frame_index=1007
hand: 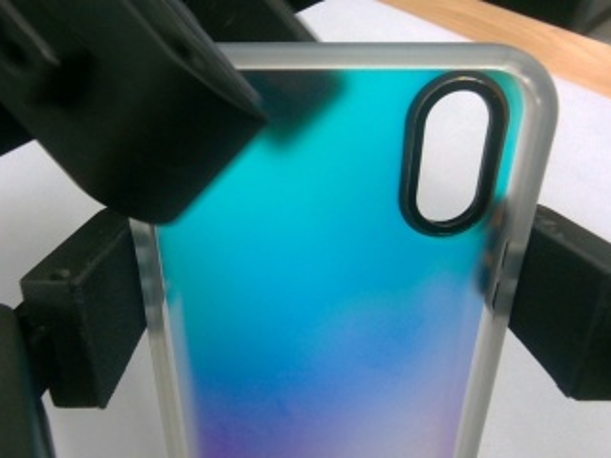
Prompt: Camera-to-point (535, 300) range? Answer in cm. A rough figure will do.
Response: 8 cm

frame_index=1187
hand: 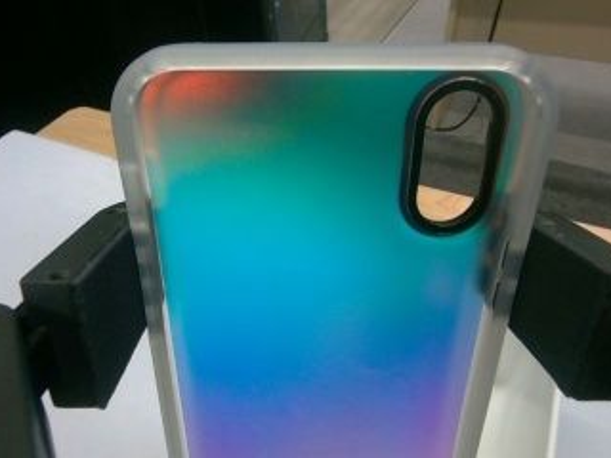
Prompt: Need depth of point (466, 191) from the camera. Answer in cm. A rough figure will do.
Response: 133 cm

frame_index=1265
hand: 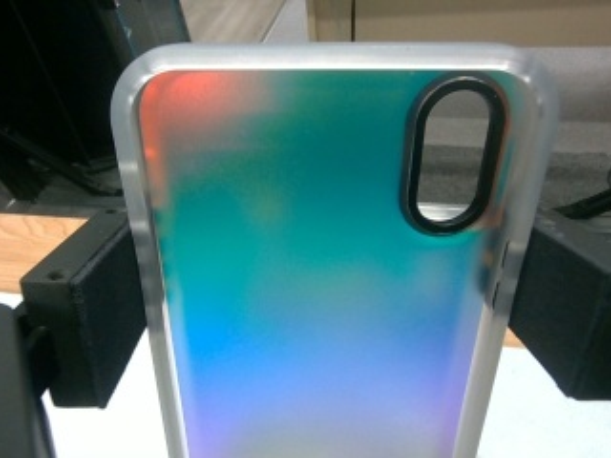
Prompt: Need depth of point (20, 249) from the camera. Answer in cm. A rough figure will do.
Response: 39 cm

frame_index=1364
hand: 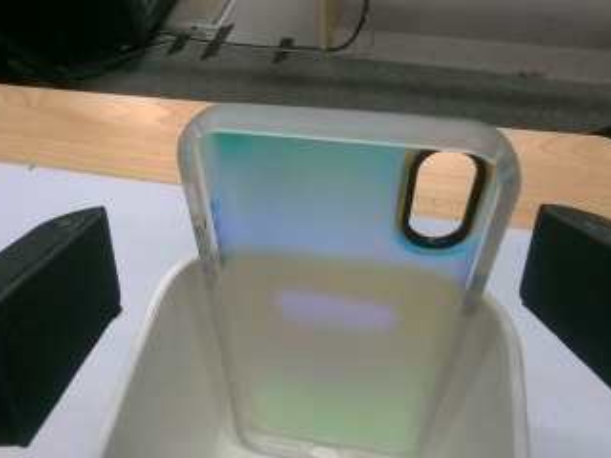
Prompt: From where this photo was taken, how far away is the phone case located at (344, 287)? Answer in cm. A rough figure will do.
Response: 12 cm

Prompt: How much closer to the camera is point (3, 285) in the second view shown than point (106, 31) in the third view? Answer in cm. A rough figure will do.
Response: 78 cm

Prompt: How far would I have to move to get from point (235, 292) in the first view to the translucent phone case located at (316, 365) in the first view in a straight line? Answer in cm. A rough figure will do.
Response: 2 cm

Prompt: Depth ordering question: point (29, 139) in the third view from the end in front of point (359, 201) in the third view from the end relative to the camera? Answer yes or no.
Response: no

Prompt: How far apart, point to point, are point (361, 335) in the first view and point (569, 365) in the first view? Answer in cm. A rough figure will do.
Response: 4 cm

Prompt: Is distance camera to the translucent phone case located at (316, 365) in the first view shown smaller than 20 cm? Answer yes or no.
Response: yes

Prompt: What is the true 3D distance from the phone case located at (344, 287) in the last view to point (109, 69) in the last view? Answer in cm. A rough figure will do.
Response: 157 cm

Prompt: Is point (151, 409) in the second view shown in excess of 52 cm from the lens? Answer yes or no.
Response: no

